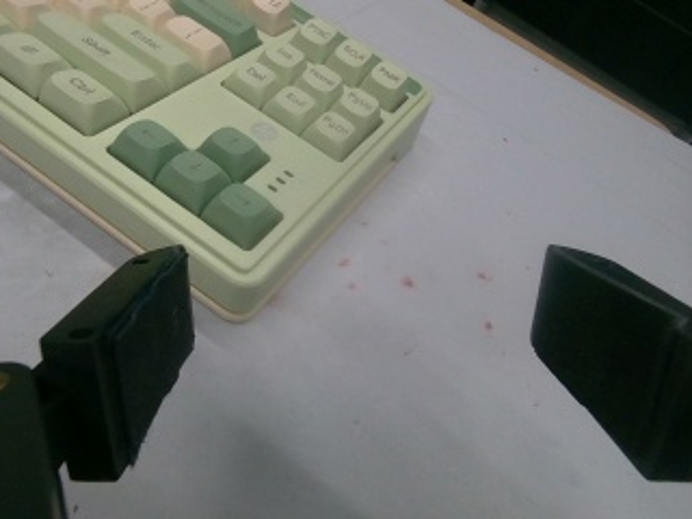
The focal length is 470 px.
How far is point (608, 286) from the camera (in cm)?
7.9
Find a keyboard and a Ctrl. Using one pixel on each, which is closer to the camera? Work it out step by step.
Keyboard: pixel (210, 117), depth ≈ 17.2 cm
Ctrl: pixel (76, 98), depth ≈ 14.9 cm
Compare the depths: 14.9 < 17.2
Closer to the camera: Ctrl
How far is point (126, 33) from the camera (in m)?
0.176
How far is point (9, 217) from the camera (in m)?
0.148
